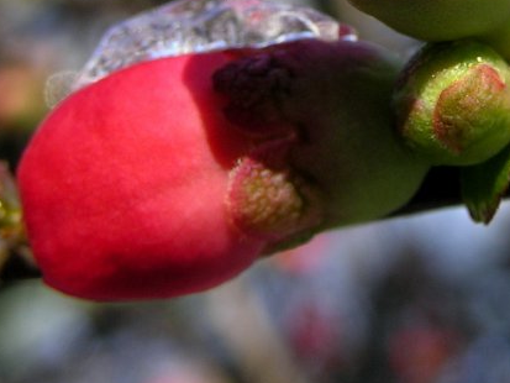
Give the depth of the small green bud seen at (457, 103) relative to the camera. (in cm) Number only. 6.1
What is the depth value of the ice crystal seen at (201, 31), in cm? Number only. 7.3
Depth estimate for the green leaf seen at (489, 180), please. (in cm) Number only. 6.5
